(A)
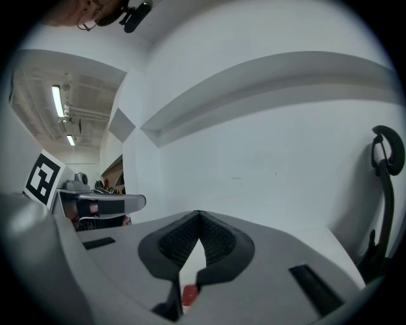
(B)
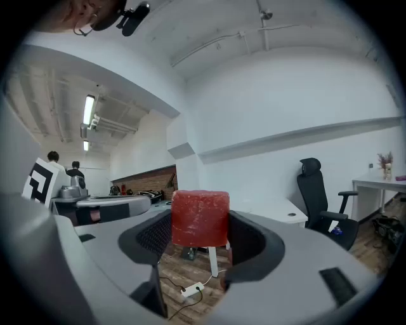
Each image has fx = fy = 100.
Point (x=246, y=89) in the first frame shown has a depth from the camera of 37.7 centimeters.
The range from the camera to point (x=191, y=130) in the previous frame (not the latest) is 55.1 centimeters.
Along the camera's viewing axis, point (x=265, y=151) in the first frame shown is 35.7 centimeters out.
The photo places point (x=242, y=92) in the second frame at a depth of 106.6 centimeters.
